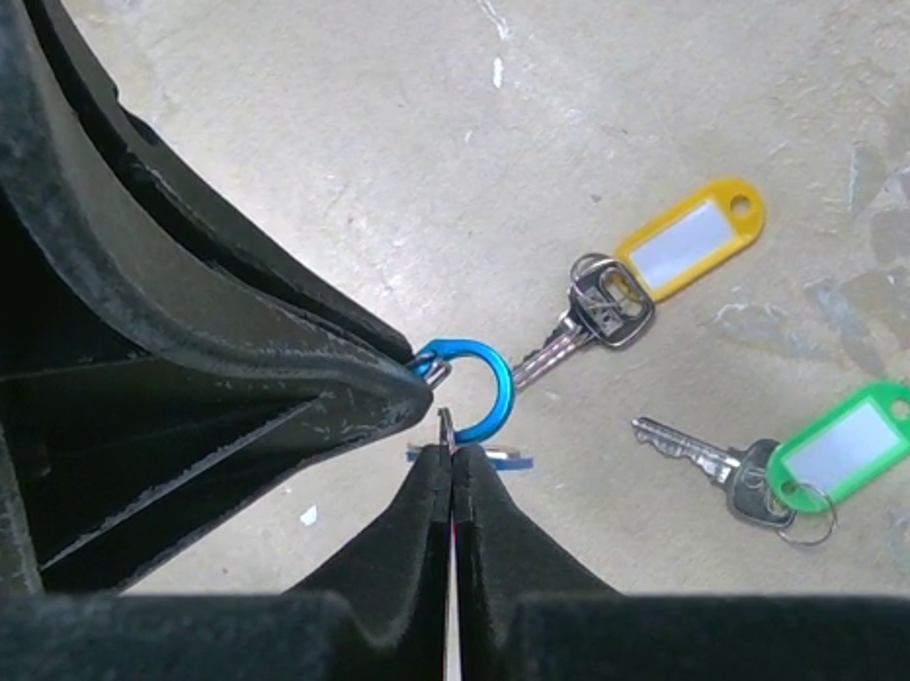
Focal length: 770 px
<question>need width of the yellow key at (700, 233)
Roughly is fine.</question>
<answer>Looks like 2 cm.</answer>
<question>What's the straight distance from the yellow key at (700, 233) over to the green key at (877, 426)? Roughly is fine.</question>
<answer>Estimated: 8 cm.</answer>
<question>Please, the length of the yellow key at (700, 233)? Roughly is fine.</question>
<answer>My estimate is 4 cm.</answer>
